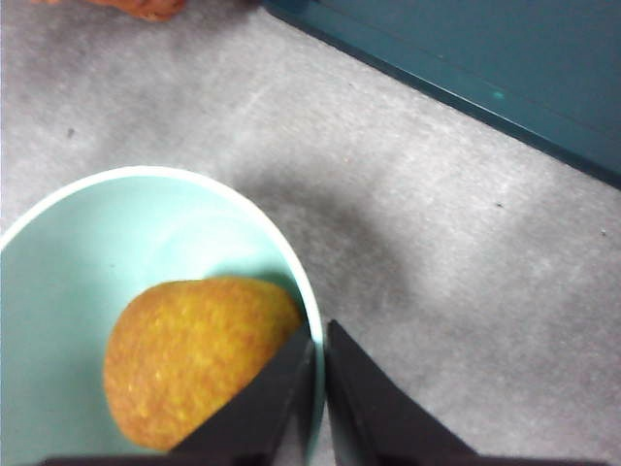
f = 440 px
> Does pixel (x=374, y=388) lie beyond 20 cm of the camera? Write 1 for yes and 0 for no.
0
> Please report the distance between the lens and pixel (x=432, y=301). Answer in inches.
6.2 in
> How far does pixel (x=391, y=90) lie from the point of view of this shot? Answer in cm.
17.7 cm
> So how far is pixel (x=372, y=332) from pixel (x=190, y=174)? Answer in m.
0.086 m
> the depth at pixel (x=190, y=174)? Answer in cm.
12.1 cm
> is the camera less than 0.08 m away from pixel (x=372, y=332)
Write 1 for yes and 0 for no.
0
